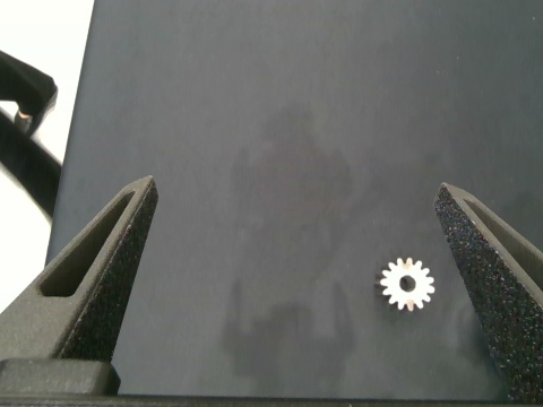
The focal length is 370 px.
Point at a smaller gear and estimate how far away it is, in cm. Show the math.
Position in the image: (407, 286)
Edges: (389, 302), (422, 269)
Size in the image = √((422 − 389)² + (302 − 269)²) = 47 px
True size ≈ 5.0 cm
Distance from the camera = focal length × true size / size in the image = 370 × 5.0 / 47 = 39.4 cm
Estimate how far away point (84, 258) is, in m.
0.09
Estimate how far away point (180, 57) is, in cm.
47.5
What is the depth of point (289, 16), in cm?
48.2
